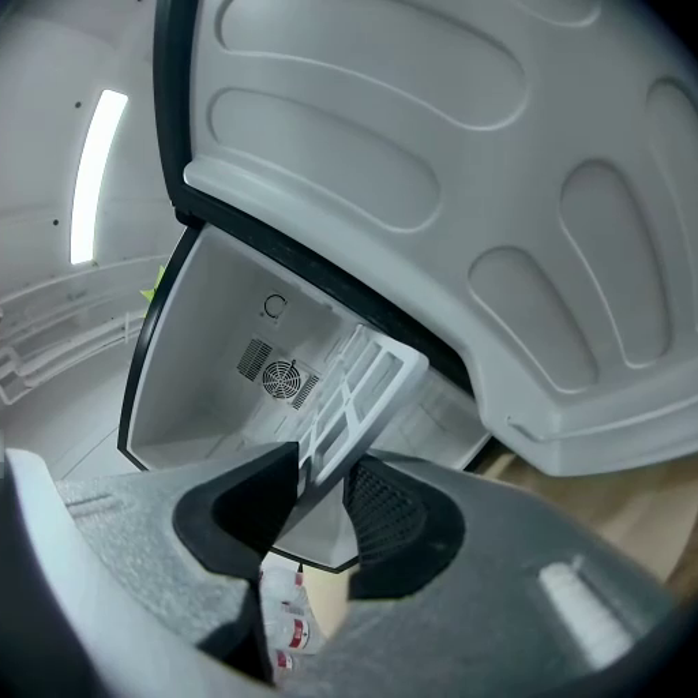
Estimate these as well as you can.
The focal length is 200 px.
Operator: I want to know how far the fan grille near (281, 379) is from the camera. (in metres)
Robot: Roughly 0.422 m.
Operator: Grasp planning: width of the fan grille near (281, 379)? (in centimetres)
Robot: Probably around 8.0 cm.
